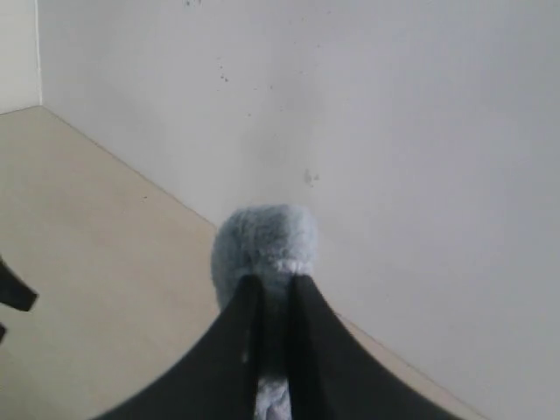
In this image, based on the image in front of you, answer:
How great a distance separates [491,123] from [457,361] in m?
0.400

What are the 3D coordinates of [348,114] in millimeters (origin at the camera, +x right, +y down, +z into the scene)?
(108, -121, 669)

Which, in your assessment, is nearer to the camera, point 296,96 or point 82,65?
point 296,96

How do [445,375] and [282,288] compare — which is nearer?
[282,288]

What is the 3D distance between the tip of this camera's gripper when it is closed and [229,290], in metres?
0.014

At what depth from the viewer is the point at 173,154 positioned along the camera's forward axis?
93.6 centimetres

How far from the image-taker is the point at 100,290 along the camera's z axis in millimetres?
734

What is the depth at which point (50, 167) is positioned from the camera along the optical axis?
3.158 ft

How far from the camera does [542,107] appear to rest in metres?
0.521

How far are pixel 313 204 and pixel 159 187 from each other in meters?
0.414

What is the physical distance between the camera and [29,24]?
3.379ft

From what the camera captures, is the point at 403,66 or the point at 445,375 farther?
the point at 445,375

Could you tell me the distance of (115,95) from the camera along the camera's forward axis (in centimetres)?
97.8

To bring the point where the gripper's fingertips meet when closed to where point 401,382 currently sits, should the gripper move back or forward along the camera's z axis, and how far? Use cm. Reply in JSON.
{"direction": "back", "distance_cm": 4.9}

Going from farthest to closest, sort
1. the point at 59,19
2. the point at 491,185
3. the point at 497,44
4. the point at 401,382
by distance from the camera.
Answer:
1. the point at 59,19
2. the point at 491,185
3. the point at 497,44
4. the point at 401,382

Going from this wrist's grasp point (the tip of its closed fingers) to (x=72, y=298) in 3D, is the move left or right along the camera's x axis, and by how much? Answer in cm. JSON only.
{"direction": "left", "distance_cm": 33.6}

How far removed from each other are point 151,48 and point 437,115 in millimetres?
570

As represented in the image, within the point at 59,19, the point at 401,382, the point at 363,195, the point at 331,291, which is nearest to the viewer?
the point at 401,382

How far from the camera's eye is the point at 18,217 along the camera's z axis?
32.31 inches

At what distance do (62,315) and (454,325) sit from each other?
0.619m

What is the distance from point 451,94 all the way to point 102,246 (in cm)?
65.0

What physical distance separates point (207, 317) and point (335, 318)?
2.268ft

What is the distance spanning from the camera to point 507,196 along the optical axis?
0.579 m

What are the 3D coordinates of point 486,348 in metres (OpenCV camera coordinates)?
(0.323, 0.243, 0.676)

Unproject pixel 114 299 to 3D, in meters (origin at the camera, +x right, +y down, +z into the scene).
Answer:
(-0.276, 0.180, 0.726)

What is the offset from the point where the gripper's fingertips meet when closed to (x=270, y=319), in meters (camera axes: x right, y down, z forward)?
(-0.002, 0.000, -0.011)

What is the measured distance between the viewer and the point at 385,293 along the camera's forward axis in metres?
0.749
